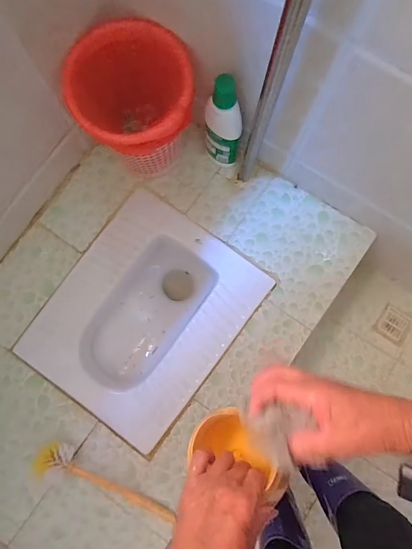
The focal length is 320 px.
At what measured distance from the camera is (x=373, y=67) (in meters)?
0.453

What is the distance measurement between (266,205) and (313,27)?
391 millimetres

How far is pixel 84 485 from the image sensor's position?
0.728m

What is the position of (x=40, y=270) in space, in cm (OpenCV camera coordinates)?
(-41.2, -0.8, 80.2)

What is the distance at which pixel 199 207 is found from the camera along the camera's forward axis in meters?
0.850

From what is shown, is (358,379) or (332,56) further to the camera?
(358,379)

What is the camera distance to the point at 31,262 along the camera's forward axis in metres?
0.804

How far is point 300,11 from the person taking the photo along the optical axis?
0.410m

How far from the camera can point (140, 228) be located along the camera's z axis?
0.794m

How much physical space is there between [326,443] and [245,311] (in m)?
0.510

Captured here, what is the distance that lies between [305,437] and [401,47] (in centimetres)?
46.3

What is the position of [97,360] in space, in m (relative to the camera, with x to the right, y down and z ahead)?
(-0.281, 0.224, 0.822)

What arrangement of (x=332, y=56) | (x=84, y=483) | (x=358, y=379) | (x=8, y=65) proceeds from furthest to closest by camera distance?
(x=358, y=379)
(x=84, y=483)
(x=8, y=65)
(x=332, y=56)

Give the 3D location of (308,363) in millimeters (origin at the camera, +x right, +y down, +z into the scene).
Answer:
(296, 261, 917)

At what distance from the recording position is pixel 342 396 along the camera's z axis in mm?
285

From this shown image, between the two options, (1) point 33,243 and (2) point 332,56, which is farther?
(1) point 33,243

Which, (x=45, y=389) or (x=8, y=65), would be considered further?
(x=45, y=389)

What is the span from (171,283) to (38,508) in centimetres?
64.3

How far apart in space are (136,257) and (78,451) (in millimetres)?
480

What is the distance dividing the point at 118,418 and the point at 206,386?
22.1 cm

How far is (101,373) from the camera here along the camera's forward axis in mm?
822

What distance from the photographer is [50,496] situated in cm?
73.7

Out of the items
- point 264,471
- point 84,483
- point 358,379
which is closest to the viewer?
point 264,471
